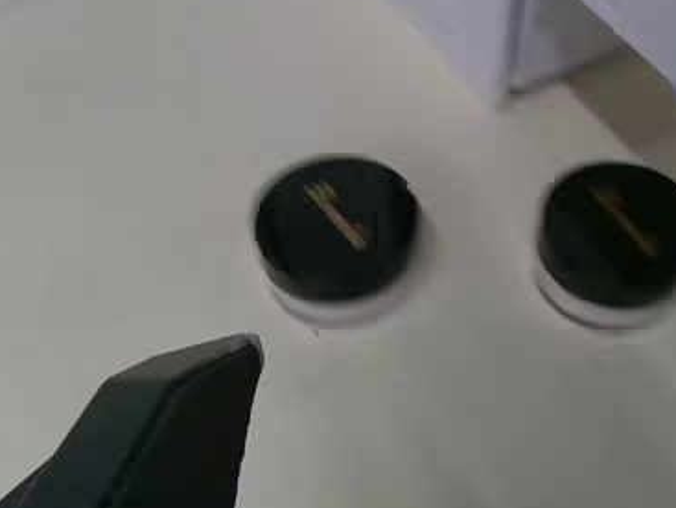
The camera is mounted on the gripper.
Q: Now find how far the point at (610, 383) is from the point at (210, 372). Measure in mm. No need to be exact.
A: 161 mm
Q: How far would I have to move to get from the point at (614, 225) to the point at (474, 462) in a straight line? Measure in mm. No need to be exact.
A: 86 mm
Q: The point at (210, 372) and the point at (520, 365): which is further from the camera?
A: the point at (520, 365)
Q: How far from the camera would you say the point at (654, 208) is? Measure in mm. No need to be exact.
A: 223 mm
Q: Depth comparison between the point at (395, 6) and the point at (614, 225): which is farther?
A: the point at (395, 6)
